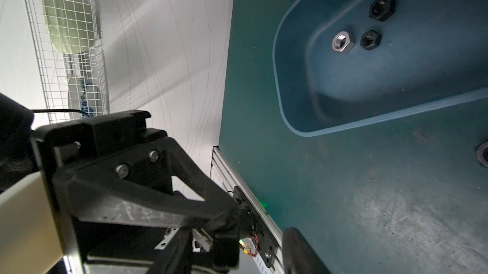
Input: How distant is the black nut @ [382, 8] from the gripper fingertips, in metres?
Output: The black nut @ [382, 8] sits 0.270 meters from the gripper's fingertips.
Input: What is the current distance between the fingertips and the silver nut @ [342, 40], in metres?
Output: Measured at the fingertips, my distance to the silver nut @ [342, 40] is 0.270 meters.
